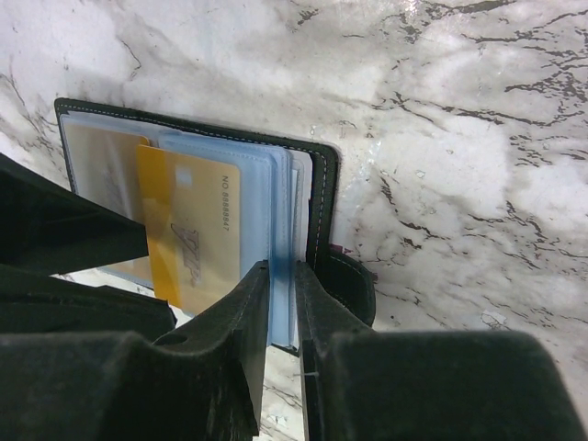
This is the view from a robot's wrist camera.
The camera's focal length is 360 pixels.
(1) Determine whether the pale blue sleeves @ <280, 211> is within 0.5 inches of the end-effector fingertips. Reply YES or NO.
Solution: NO.
